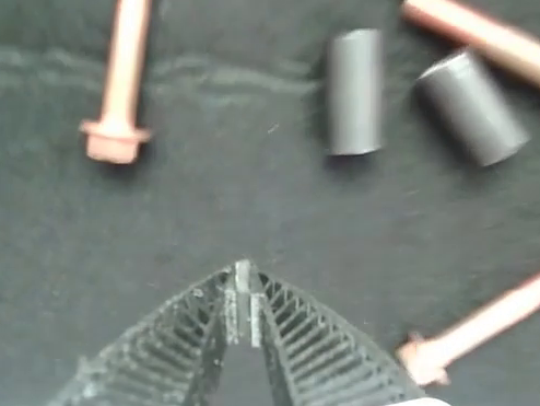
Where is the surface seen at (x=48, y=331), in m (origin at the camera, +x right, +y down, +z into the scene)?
(-0.072, 0.042, 0.167)

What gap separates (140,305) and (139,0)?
0.093 meters

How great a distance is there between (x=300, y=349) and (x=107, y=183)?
0.090 metres

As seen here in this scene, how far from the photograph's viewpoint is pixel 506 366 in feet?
0.546

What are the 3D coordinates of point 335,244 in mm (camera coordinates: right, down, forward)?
(21, 13, 157)

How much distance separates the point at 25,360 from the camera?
0.169 meters

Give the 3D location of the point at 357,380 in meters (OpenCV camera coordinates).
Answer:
(0.015, 0.030, 0.085)

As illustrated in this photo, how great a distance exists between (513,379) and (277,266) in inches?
3.52

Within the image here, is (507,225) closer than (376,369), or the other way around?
(376,369)

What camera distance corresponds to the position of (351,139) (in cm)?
13.9

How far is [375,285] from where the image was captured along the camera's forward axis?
16.0 centimetres

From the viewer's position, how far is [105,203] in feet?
0.512

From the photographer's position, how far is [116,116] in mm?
139

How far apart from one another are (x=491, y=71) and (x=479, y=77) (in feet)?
0.046

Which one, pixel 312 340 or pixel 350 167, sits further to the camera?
pixel 350 167

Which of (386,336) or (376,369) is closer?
(376,369)

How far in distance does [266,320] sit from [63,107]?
0.092 metres

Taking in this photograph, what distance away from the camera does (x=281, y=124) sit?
15.0 cm

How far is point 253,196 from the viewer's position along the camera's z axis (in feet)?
0.507

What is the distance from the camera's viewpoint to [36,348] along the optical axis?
168mm

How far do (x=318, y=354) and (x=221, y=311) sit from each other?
0.088 feet
